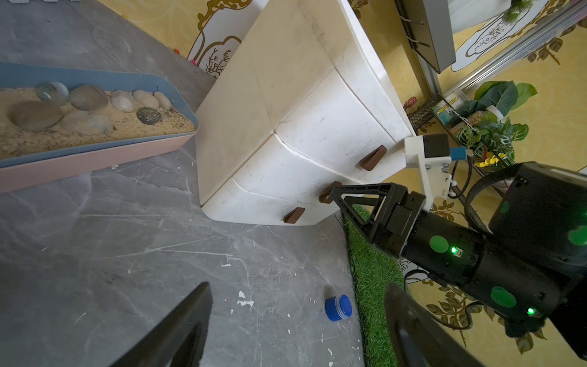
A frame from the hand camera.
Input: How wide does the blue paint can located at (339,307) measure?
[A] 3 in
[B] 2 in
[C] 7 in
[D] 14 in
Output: [B] 2 in
